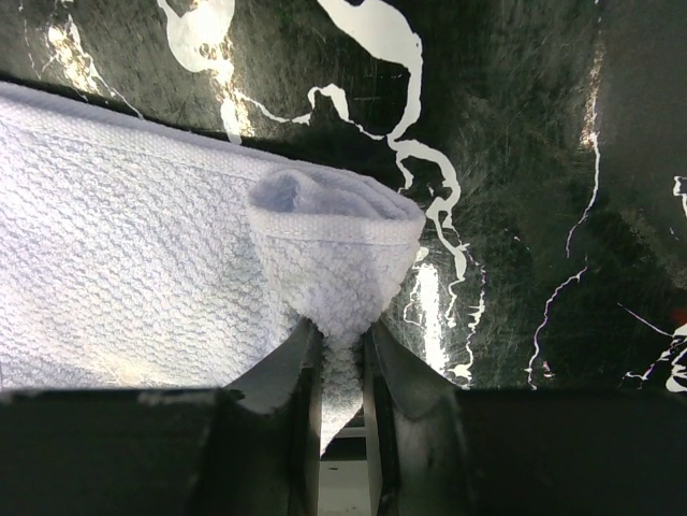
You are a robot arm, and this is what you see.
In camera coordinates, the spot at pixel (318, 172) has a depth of twelve centimetres.
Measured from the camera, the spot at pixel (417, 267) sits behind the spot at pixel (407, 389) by seven centimetres.
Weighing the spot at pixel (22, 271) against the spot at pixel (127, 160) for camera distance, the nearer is the spot at pixel (127, 160).
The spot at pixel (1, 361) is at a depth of seventeen centimetres.
